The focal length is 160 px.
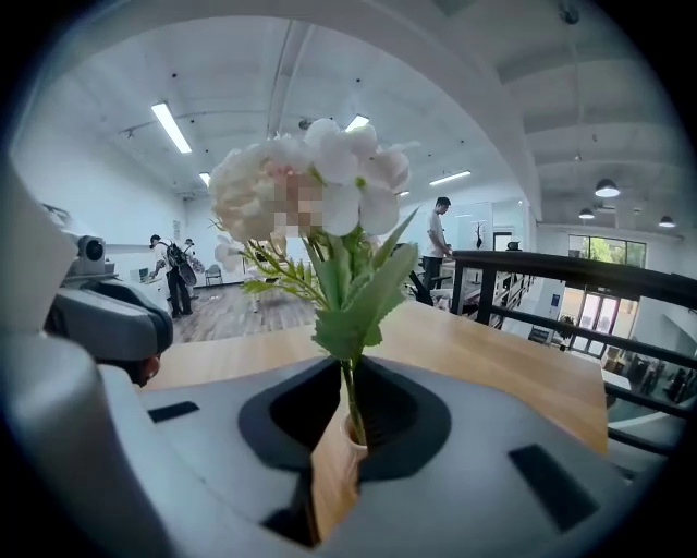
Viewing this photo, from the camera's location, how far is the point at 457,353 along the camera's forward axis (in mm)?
381

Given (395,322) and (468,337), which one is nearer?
(468,337)

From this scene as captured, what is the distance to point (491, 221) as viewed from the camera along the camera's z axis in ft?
11.671

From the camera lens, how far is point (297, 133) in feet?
8.575

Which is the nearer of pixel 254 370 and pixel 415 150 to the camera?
pixel 254 370

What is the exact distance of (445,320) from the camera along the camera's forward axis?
1.905 ft

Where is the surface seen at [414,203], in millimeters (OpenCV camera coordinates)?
(2382, -2691, 5475)

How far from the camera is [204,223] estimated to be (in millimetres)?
4102

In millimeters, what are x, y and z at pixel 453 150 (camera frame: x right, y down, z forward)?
(2760, -3332, 3267)

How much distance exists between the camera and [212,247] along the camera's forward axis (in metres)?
4.344

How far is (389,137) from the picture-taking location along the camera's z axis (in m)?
3.075

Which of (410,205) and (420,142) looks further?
(410,205)

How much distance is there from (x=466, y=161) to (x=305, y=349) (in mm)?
5690

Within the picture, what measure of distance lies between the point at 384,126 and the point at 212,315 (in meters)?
5.014

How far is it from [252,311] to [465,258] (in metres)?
3.152

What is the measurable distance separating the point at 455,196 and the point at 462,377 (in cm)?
574.3

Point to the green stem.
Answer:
[349, 398]

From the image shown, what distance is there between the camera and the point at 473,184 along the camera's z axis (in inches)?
147.01
